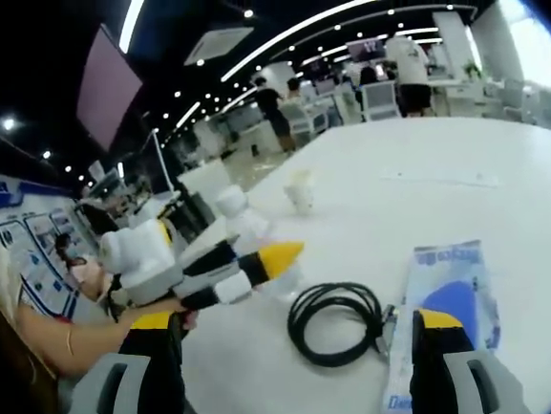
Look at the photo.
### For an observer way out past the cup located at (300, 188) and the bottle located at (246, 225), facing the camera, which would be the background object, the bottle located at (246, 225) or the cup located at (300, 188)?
The bottle.

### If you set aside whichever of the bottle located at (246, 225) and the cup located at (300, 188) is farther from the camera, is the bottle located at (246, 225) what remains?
Yes.

